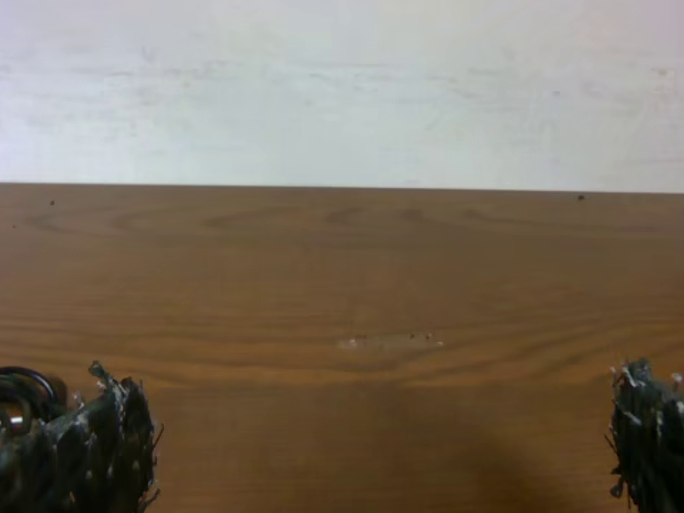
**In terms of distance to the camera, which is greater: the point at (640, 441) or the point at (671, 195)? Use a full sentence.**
As for the point at (640, 441) and the point at (671, 195), the farther away is the point at (671, 195).

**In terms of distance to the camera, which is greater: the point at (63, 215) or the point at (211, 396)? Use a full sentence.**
As for the point at (63, 215) and the point at (211, 396), the farther away is the point at (63, 215).

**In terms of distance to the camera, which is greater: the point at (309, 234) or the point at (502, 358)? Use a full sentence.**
As for the point at (309, 234) and the point at (502, 358), the farther away is the point at (309, 234).

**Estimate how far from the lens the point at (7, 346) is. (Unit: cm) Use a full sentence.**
From where the picture was taken, the point at (7, 346) is about 36.2 centimeters away.

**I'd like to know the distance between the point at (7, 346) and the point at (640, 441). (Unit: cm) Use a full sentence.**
The distance of the point at (7, 346) from the point at (640, 441) is about 41.6 centimeters.

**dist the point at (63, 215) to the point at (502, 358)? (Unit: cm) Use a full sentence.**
Measured in 3D, the distance from the point at (63, 215) to the point at (502, 358) is 49.7 centimeters.

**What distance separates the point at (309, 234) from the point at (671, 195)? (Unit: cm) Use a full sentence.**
A string stretched from the point at (309, 234) to the point at (671, 195) would measure 50.5 centimeters.

